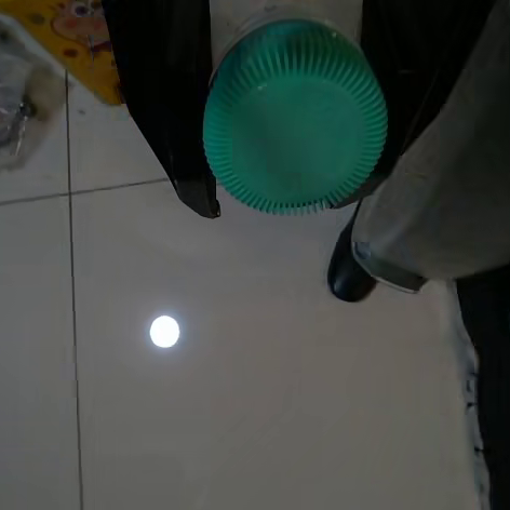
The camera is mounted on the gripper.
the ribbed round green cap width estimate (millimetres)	30
